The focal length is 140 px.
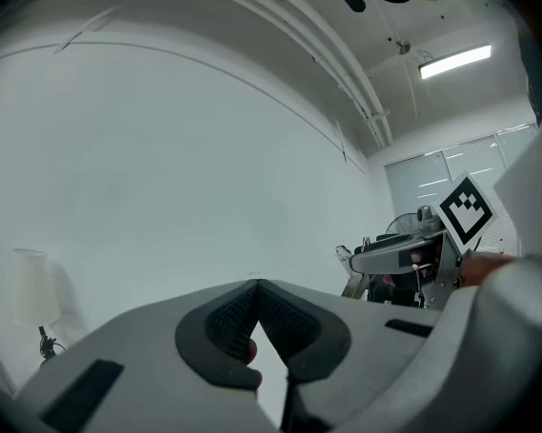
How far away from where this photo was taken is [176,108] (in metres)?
0.434

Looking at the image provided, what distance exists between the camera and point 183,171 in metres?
0.445

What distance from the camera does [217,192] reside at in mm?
522

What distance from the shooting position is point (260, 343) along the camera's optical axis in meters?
0.500

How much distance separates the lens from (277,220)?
0.699m

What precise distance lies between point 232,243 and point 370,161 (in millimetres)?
2993

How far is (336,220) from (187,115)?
1173mm

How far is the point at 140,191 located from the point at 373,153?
3.327 m

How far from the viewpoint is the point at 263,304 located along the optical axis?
0.098 m

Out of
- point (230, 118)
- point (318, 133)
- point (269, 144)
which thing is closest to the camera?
point (230, 118)

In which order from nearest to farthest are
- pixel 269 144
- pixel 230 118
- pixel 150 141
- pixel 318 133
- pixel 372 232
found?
pixel 150 141 < pixel 230 118 < pixel 269 144 < pixel 318 133 < pixel 372 232

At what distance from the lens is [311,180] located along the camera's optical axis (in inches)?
37.53

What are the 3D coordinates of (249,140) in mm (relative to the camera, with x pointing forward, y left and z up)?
(655, 105, 381)

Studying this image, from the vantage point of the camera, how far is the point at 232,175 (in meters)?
0.575

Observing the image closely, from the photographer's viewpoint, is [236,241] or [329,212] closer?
[236,241]

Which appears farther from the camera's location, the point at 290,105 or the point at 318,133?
the point at 318,133

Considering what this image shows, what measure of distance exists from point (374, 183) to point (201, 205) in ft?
9.370

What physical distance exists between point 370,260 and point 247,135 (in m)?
0.716

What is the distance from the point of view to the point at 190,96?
47.3 cm

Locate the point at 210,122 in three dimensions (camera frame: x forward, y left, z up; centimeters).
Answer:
(53.0, 26.5, 42.1)

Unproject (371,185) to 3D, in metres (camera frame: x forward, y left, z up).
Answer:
(2.256, -1.791, 0.538)

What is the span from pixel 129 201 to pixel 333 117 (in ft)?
7.485

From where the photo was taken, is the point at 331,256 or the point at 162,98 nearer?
the point at 162,98
